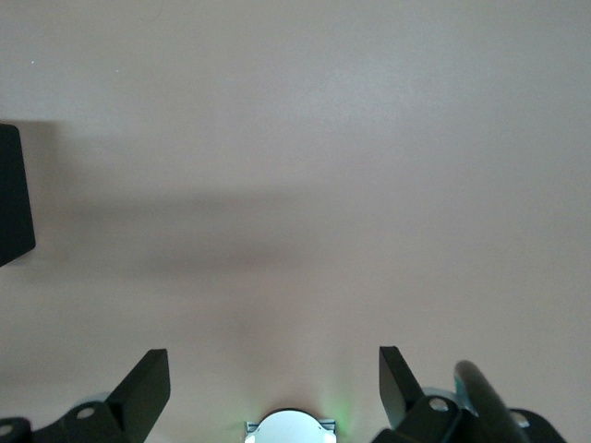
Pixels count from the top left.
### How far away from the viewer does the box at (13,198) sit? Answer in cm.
Somewhere near 58.3 cm.

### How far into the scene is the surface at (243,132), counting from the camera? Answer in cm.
Roughly 60.0 cm from the viewpoint.

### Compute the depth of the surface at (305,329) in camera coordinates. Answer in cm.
The surface at (305,329) sits about 68.7 cm away.

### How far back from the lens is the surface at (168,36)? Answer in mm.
566 mm or so.

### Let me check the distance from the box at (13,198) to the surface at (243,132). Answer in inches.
Just about 15.5 in.

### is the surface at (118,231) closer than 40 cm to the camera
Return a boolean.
False

